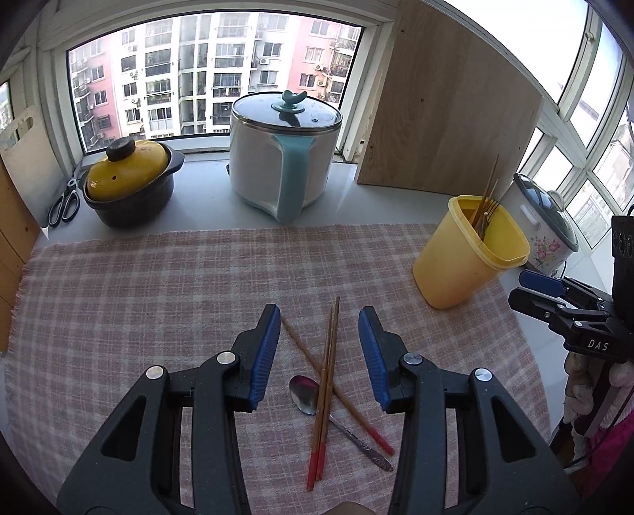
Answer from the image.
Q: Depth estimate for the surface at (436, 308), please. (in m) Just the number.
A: 0.328
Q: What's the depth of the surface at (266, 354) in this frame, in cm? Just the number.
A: 8.7
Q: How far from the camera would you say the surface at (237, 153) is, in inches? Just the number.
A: 12.5
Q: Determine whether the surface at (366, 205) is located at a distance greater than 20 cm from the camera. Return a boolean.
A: true
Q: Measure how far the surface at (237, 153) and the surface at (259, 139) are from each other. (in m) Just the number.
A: 0.057
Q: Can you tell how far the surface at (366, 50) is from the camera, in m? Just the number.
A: 0.350
